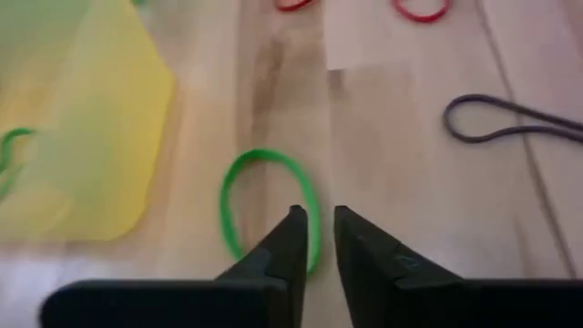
Estimate how far from the lens the surface at (467,205) is. Give it in metres. A rough figure will do. Return JSON.
Answer:
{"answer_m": 0.12}
Estimate how far from the lens the surface at (454,44) is. Give it in metres. A rough figure will do. Return JSON.
Answer:
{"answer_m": 0.16}
Estimate how far from the lens the surface at (221,54) is. Give it in metres. A rough figure will do. Return JSON.
Answer:
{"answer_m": 0.19}
Estimate how far from the lens the surface at (209,170) is. Give it in metres. A rough figure will do. Return JSON.
Answer:
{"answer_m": 0.16}
Estimate how far from the lens the surface at (217,74) is. Give it in metres. A rough figure will do. Return JSON.
Answer:
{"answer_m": 0.18}
